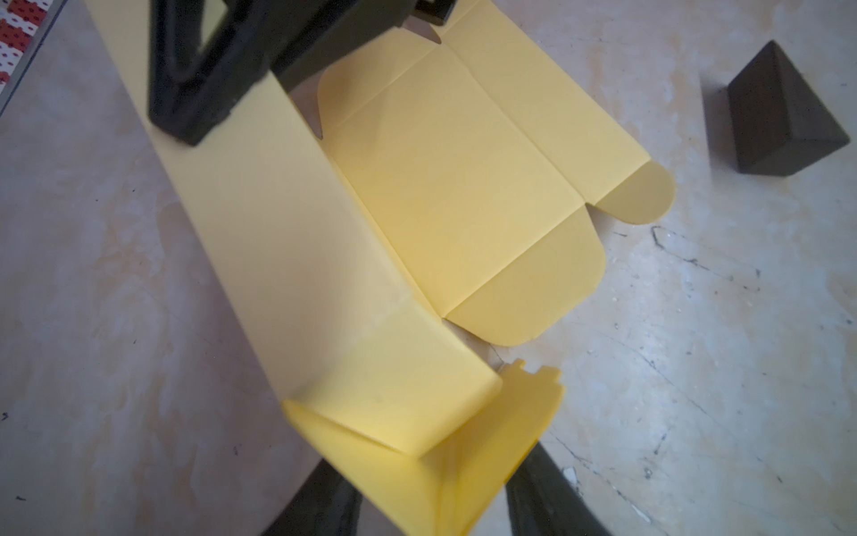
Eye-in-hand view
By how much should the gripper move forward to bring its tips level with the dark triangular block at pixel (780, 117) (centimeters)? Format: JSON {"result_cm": 11}
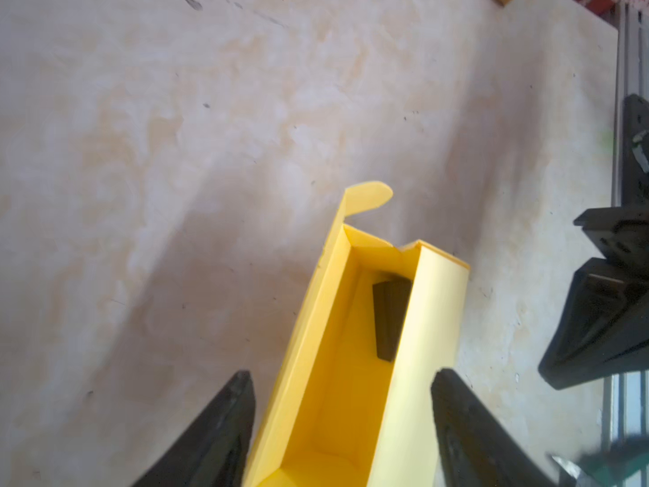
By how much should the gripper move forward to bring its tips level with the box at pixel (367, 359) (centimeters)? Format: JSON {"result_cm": 12}
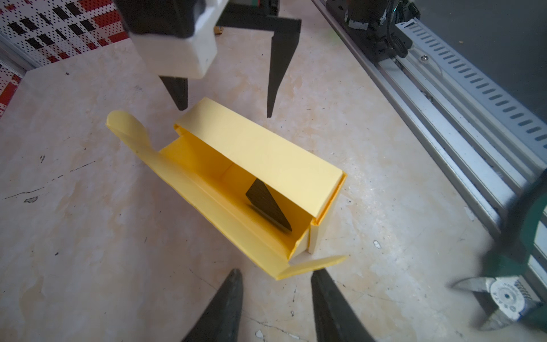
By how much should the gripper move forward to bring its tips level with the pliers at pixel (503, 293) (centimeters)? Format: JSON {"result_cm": 4}
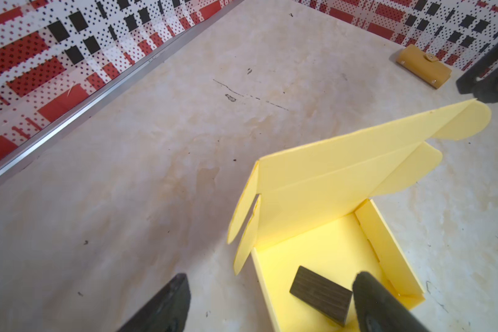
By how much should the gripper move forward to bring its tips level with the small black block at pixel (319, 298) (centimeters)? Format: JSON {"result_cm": 8}
